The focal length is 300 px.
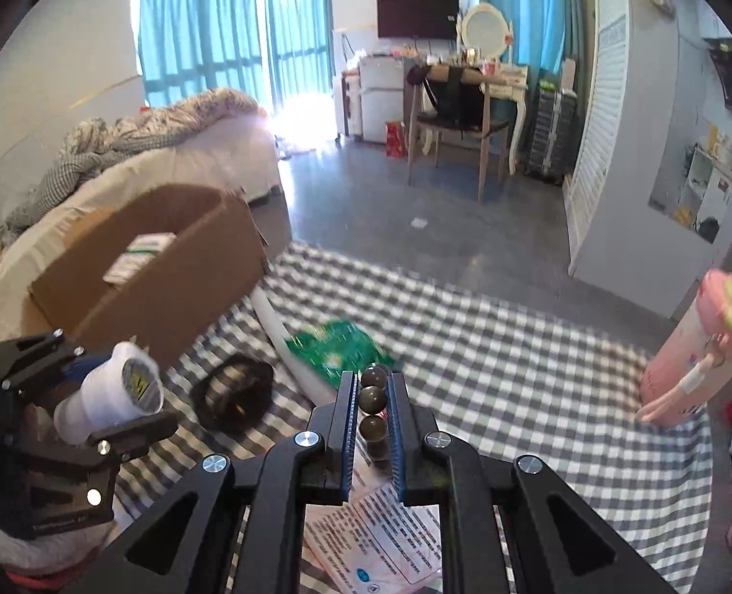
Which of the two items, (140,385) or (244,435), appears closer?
(140,385)

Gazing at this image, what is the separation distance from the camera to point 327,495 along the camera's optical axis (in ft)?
0.21

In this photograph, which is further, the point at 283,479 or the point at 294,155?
the point at 294,155

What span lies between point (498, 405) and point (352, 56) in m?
3.15

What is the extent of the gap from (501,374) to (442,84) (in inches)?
56.45

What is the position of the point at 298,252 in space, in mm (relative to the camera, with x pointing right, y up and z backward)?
(-81, 53, -352)

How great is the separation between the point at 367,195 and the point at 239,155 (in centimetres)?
75.3

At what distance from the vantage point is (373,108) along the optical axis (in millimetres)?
2170

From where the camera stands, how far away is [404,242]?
129.8 cm

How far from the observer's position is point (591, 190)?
3.177 feet

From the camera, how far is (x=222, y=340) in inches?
10.71

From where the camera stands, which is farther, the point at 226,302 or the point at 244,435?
the point at 226,302

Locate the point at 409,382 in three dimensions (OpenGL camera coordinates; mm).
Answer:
(35, -69, -237)

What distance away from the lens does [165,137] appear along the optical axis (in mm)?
948

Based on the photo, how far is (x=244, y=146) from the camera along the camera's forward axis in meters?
1.32

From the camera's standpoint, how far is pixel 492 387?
0.751 ft

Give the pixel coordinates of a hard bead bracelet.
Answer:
(374, 400)

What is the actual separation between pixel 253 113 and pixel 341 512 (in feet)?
5.44
